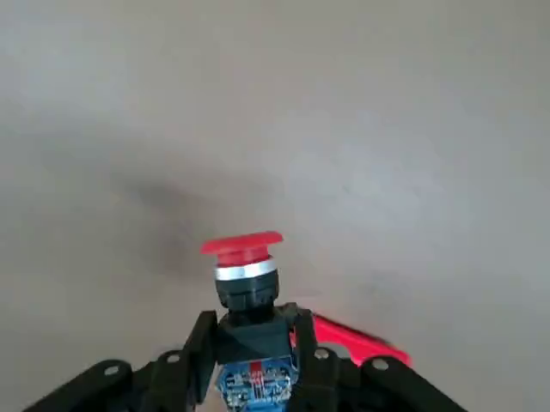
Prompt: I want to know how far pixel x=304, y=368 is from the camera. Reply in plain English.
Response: The camera is 10.1 cm from pixel x=304, y=368.

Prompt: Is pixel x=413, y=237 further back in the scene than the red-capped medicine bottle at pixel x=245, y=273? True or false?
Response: True

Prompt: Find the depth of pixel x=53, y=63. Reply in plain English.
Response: I'd say 29.3 cm.

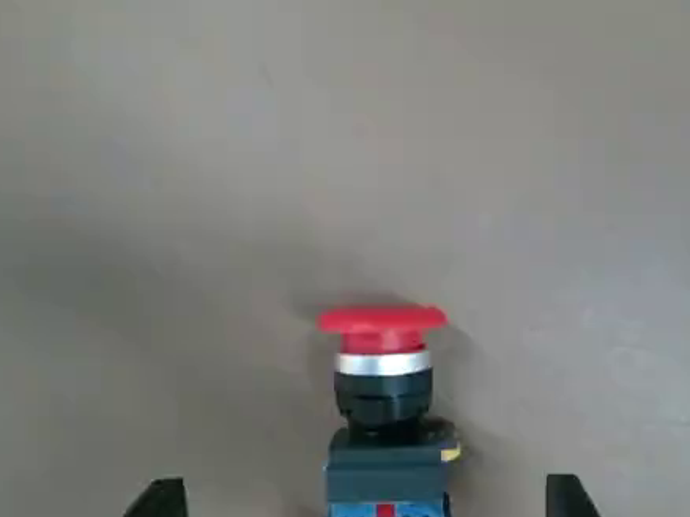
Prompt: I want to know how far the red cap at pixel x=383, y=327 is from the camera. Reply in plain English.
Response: The camera is 17.1 cm from the red cap at pixel x=383, y=327.

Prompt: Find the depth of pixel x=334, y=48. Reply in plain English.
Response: I'd say 20.3 cm.

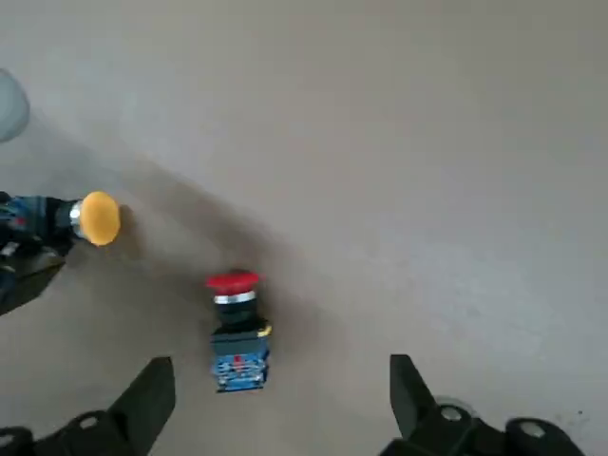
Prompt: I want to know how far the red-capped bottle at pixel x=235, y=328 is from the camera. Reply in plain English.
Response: The camera is 25.3 cm from the red-capped bottle at pixel x=235, y=328.

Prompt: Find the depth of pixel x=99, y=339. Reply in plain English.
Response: I'd say 27.4 cm.

